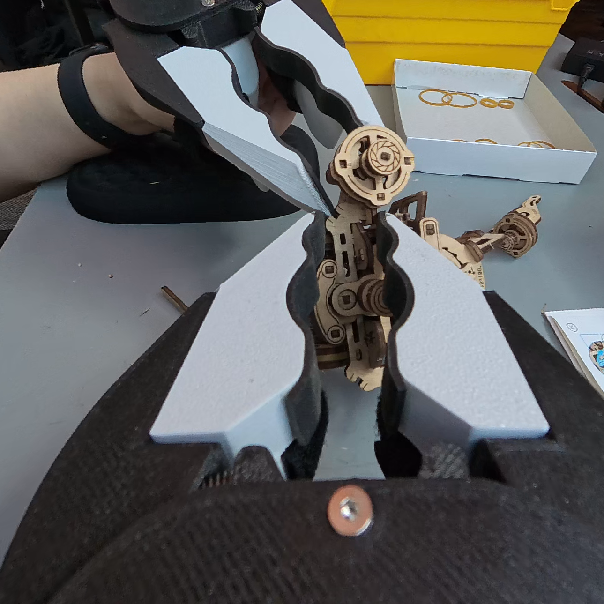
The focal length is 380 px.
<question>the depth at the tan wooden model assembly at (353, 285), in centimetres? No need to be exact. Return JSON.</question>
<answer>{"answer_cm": 14}</answer>
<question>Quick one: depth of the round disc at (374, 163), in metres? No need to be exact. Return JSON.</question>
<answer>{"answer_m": 0.13}</answer>
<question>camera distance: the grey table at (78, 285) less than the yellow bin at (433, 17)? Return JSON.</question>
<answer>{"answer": true}</answer>
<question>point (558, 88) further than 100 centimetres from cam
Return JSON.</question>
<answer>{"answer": false}</answer>
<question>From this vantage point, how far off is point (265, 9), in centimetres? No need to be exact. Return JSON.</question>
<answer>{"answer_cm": 16}</answer>
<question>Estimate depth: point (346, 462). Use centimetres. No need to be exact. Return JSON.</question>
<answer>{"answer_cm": 18}</answer>
